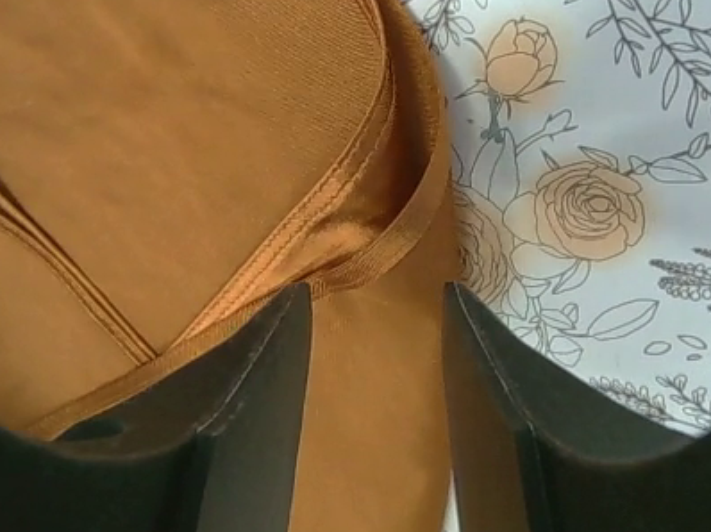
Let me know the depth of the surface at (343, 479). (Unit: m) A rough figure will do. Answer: 0.24
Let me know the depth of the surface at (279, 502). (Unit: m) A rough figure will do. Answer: 0.10
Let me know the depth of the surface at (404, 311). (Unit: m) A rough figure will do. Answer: 0.20
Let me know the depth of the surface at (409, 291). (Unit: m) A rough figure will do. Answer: 0.19
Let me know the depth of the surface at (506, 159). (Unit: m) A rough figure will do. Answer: 0.17
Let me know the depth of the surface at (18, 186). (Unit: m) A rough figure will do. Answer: 0.26
